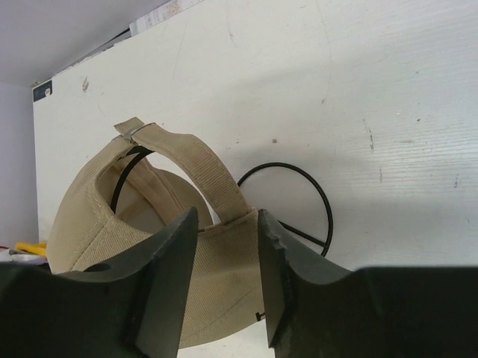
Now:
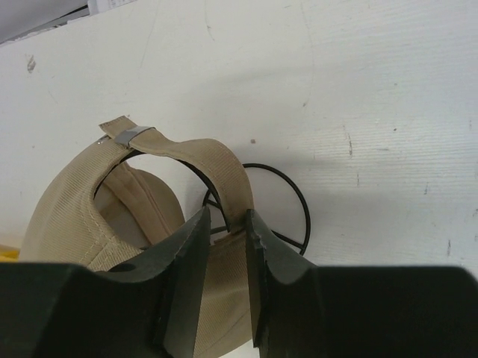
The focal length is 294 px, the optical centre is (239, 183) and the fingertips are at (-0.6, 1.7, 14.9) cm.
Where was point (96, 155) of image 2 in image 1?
[108, 150]
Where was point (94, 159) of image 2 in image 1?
[106, 153]
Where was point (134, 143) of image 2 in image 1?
[136, 137]
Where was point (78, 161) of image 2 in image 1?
[96, 157]
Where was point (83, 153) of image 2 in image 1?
[101, 150]
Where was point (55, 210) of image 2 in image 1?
[71, 197]
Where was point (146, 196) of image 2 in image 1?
[169, 194]
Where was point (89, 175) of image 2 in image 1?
[99, 166]
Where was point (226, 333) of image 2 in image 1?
[226, 312]
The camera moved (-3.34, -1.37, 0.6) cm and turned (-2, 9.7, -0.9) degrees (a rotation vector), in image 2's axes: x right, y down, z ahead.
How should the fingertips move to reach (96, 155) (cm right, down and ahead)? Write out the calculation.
Same point in image 1: (108, 150)
Lens distortion: small
Without the rotation = (108, 150) rotated by (2, -9.7, 0.9) degrees = (43, 133)
Parallax in x = 43 − 96 = -53 px
Pixels from centre = 43 − 239 = -196 px
Depth = (focal length × move right − pixels from centre × move ahead) ÷ parallax = (294 × (-3.34) − (-196) × 0.6) ÷ (-53) = (-981.96 − (-117.6)) ÷ (-53) = -864.36 ÷ (-53) = 16.3 cm
Right of the camera = (x − centre x) × depth ÷ focal length = (96 − 239) × 16.3 ÷ 294 = -7.9 cm
Down from the camera = (y − centre y) × depth ÷ focal length = (155 − 183) × 16.3 ÷ 294 = -1.6 cm
Offset = (right, down, depth) − fingertips = (-7.9, -1.6, 16.3) − (-0.6, 1.7, 14.9) = (-7.3, -3.3, 1.4) cm
Between the fingers? no
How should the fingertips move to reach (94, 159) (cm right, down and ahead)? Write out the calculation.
Same point in image 1: (106, 153)
Lens distortion: small
Without the rotation = (106, 153) rotated by (2, -9.7, 0.9) degrees = (40, 136)
Parallax in x = 40 − 94 = -54 px
Pixels from centre = 40 − 239 = -199 px
Depth = (focal length × move right − pixels from centre × move ahead) ÷ parallax = (294 × (-3.34) − (-199) × 0.6) ÷ (-54) = (-981.96 − (-119.4)) ÷ (-54) = -862.56 ÷ (-54) = 16.0 cm
Right of the camera = (x − centre x) × depth ÷ focal length = (94 − 239) × 16.0 ÷ 294 = -7.9 cm
Down from the camera = (y − centre y) × depth ÷ focal length = (159 − 183) × 16.0 ÷ 294 = -1.3 cm
Offset = (right, down, depth) − fingertips = (-7.9, -1.3, 16.0) − (-0.6, 1.7, 14.9) = (-7.3, -3.0, 1.1) cm
Between the fingers? no
